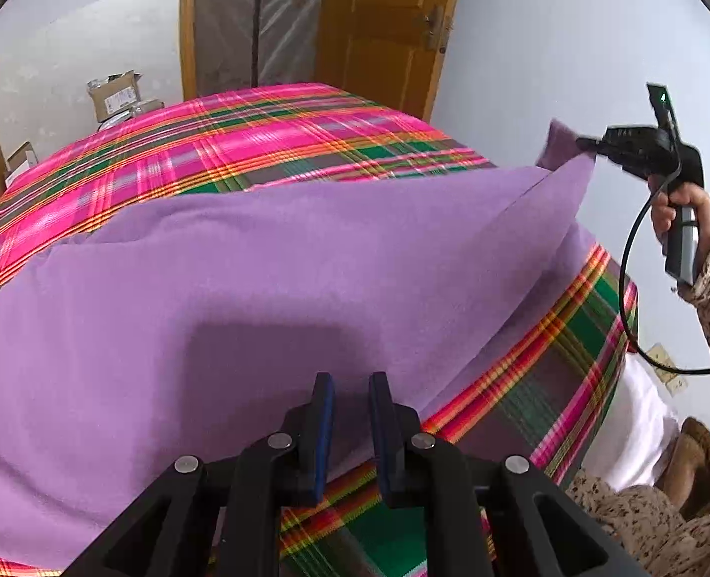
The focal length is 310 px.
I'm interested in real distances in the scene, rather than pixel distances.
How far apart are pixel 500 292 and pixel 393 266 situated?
0.066 meters

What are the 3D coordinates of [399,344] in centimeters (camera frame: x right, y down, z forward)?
(2.1, 2.7, 14.5)

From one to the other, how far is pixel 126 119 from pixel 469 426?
4.472 ft

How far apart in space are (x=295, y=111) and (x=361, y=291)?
405 mm

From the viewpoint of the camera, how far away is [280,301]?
148 mm

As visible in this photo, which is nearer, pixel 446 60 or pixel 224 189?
pixel 224 189

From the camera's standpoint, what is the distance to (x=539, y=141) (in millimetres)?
914

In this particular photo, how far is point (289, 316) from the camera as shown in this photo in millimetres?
144

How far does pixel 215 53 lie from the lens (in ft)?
3.795

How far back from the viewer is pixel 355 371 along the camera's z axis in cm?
13.6

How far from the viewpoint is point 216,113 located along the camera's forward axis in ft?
1.369

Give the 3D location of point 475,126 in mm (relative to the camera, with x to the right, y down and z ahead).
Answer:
(525, -717, 1136)

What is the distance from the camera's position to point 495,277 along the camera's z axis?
17.0 centimetres

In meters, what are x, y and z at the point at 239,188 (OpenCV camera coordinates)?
(-0.103, -0.091, 0.253)

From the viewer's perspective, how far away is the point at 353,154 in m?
0.320

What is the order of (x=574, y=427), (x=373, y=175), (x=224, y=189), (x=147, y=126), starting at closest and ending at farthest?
(x=574, y=427)
(x=224, y=189)
(x=373, y=175)
(x=147, y=126)

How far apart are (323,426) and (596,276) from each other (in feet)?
0.983

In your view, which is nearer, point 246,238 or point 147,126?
point 246,238

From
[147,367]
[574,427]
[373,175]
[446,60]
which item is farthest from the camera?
[446,60]

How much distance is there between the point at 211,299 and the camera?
5.55 inches

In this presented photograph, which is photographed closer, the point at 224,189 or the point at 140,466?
the point at 140,466

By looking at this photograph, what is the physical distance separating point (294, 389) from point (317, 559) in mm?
78

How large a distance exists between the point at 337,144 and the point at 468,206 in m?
0.200
